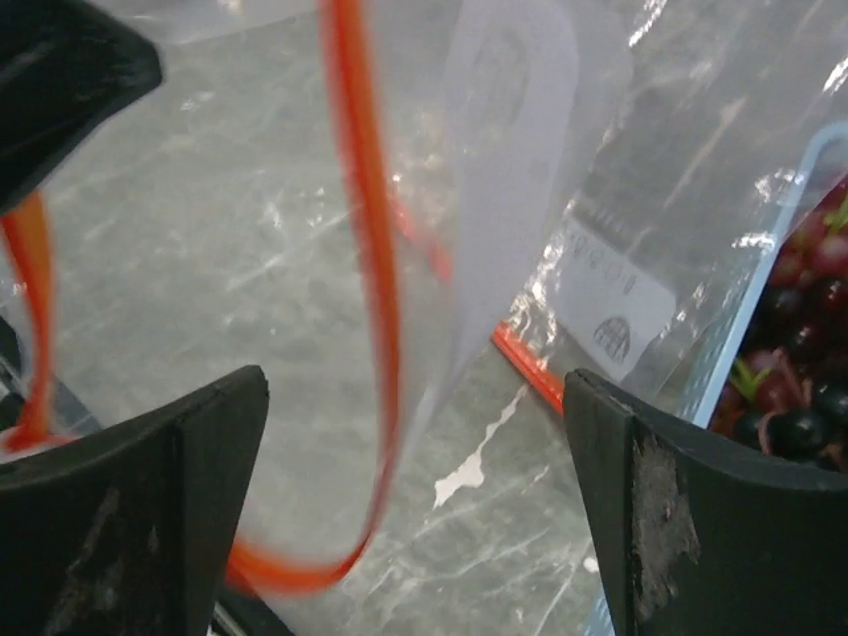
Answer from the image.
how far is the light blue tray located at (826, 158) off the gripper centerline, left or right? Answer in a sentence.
The left-right offset of the light blue tray located at (826, 158) with respect to the end effector is 18.4cm right.
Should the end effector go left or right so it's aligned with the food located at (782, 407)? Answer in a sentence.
To reach the food located at (782, 407), the hand has to go right.
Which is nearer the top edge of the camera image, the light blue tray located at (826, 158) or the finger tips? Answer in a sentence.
The light blue tray located at (826, 158) is closer to the top edge than the finger tips.
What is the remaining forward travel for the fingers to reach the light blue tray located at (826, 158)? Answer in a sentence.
The light blue tray located at (826, 158) lies ahead of the gripper tips, along the gripper axis, by 12.5cm.
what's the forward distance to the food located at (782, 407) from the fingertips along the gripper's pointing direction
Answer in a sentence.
Looking down the gripper's axis, the fingertips are behind the food located at (782, 407) by 3.2cm.
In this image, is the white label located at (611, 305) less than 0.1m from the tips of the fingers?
no
